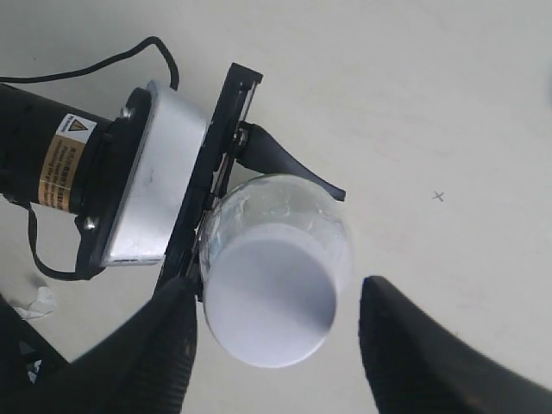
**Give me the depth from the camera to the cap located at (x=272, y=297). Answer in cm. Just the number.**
12.3

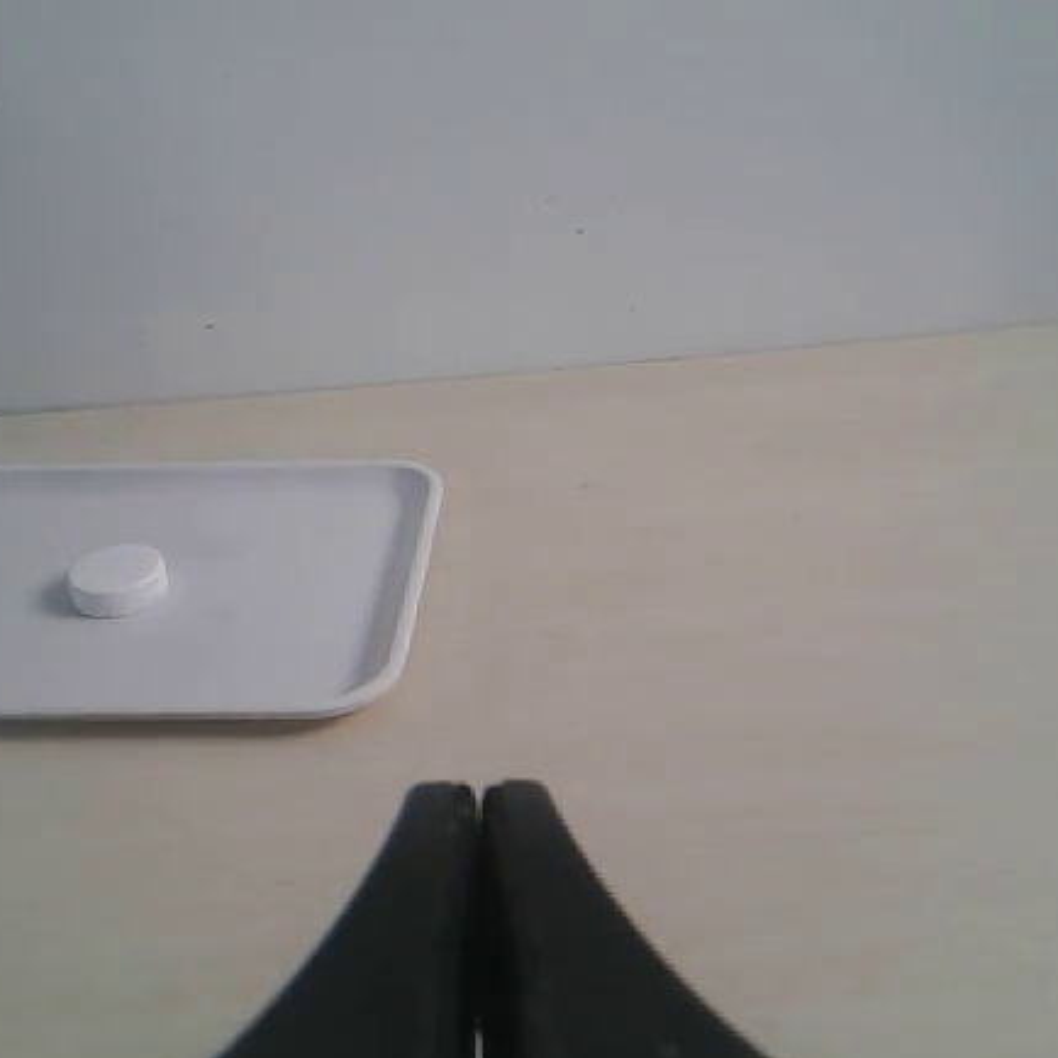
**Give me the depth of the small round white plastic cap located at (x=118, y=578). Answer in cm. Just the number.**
50.9

